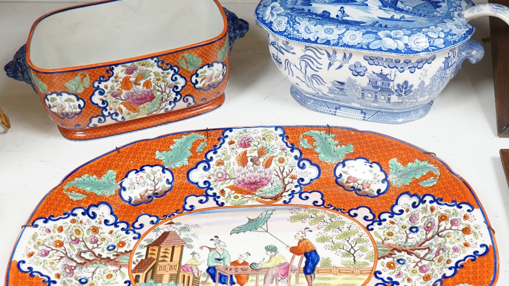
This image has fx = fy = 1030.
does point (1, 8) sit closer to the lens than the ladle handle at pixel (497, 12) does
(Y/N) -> N.
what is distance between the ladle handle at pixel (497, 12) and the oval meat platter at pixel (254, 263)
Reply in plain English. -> Looks like 0.43 m.
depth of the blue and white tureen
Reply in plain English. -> It's 1.27 m away.
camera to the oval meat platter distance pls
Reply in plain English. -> Estimated at 1.24 m.
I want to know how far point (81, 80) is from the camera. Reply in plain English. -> It's 1.30 m away.
